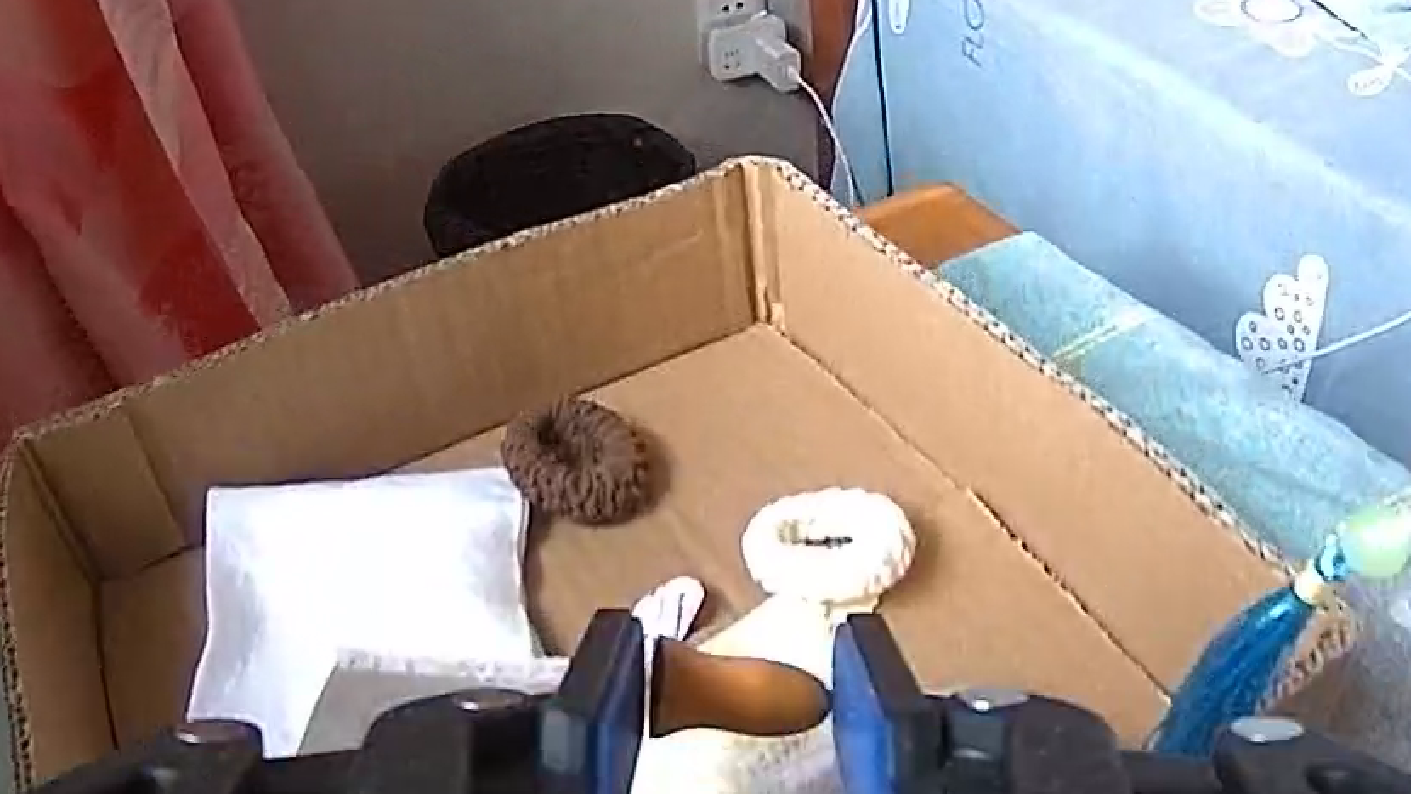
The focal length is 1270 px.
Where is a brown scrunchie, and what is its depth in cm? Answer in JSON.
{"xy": [578, 459], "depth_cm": 36.0}
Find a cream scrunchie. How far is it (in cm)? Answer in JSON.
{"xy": [830, 548], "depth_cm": 31.7}
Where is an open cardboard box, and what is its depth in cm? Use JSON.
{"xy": [923, 289], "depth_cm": 33.2}
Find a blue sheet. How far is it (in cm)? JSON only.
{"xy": [1178, 85], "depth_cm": 84.3}
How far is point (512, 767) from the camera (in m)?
0.103
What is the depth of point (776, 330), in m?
0.427
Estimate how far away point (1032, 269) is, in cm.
46.5
